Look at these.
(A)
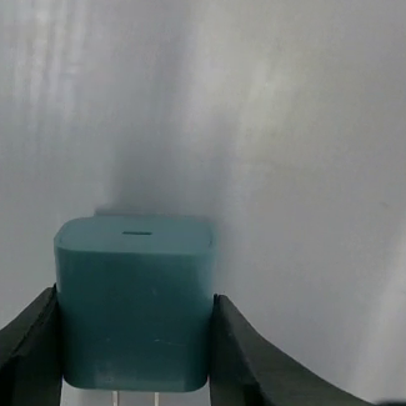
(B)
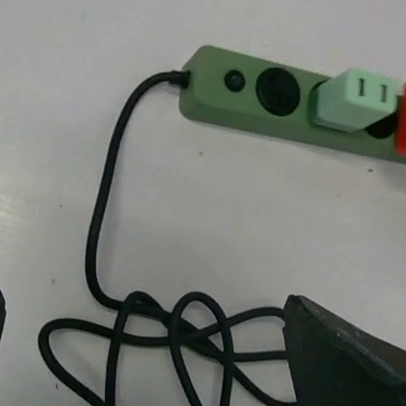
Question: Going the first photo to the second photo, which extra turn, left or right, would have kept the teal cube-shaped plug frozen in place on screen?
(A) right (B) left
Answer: (A) right

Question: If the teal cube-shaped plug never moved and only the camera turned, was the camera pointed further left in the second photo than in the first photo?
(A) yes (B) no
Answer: (A) yes

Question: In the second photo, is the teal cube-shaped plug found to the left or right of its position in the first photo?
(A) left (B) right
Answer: (B) right

